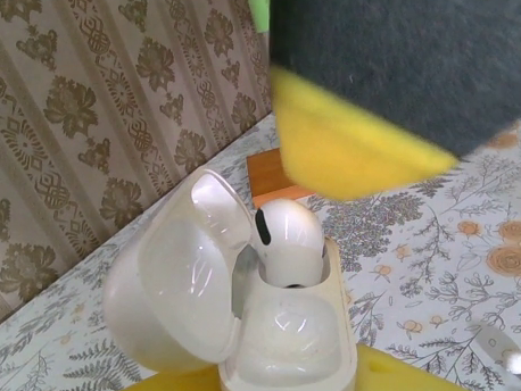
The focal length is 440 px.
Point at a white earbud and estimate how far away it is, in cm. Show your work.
Location: (288, 241)
Edge pixels: (253, 243), (323, 243)
Size in pixels = 323 - 253 = 70 px
Real size ≈ 1.5 cm
Depth = focal length * real size / size in pixels = 440 * 1.5 / 70 = 9.4 cm
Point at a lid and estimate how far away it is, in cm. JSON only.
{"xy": [167, 294], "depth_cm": 6.1}
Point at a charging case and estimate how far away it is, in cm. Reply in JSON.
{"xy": [190, 304], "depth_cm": 6.4}
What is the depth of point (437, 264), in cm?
38.2
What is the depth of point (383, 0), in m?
0.061
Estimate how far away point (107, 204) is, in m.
0.574
